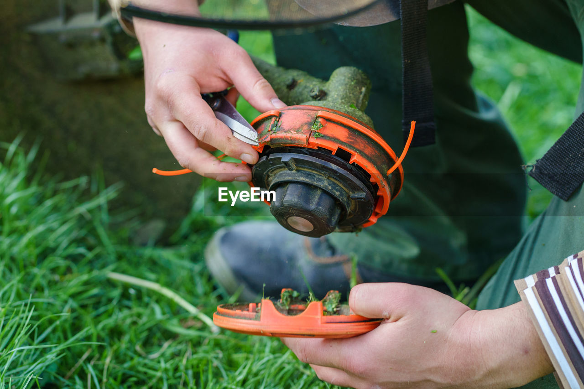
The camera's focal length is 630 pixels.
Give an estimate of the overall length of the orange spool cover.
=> about 0.109 m
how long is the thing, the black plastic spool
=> about 0.083 m
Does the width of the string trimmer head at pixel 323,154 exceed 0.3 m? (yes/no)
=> no
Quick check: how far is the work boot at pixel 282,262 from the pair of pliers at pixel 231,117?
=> about 0.237 m
